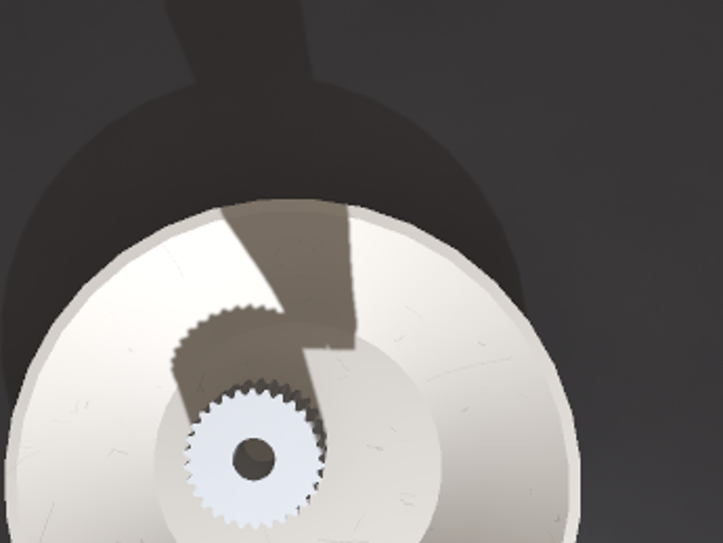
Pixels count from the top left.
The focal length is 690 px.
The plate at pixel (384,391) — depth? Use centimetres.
18.9
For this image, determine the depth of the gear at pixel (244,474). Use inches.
6.8
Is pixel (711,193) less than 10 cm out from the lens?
Nope.
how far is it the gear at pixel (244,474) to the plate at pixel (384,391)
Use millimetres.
44
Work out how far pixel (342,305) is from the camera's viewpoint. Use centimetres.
18.5
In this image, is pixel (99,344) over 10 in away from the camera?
Nope.
